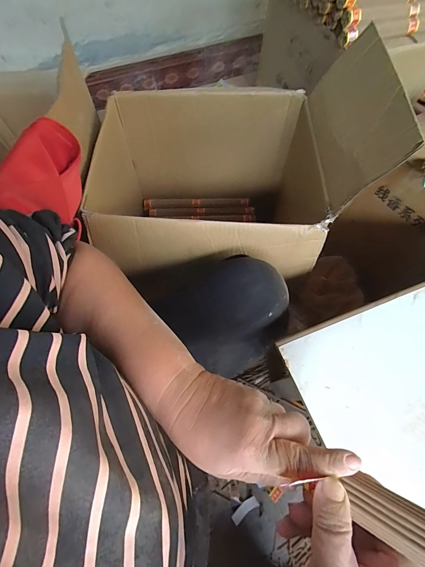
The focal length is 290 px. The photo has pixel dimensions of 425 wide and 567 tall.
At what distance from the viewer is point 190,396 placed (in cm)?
22.7

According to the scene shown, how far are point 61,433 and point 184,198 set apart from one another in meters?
0.817

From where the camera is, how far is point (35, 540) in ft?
0.445

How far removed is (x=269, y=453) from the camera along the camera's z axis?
200 millimetres

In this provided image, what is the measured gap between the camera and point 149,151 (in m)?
0.742

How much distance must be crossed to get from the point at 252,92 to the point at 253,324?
500 mm

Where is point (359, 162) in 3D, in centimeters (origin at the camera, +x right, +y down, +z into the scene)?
(22.0, -18.1, 43.4)

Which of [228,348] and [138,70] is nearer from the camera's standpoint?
[228,348]

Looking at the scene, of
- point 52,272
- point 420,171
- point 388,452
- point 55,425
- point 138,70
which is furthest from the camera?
point 138,70

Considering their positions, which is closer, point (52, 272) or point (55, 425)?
point (55, 425)

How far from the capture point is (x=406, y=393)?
0.360 metres

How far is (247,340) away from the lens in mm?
422

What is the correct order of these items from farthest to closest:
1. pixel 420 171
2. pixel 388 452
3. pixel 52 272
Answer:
pixel 420 171 > pixel 388 452 > pixel 52 272

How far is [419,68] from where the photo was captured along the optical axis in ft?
2.409

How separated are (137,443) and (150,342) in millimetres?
82

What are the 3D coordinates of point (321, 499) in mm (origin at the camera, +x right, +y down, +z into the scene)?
(69, 136, 188)

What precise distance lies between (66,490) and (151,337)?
122 mm

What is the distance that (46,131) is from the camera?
421 millimetres

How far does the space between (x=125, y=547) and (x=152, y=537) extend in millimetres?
15

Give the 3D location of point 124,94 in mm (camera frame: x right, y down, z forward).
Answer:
(-187, -402, 616)

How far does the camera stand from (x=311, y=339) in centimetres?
38.6

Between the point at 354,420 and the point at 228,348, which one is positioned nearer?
the point at 354,420

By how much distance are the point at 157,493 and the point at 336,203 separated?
1.470ft
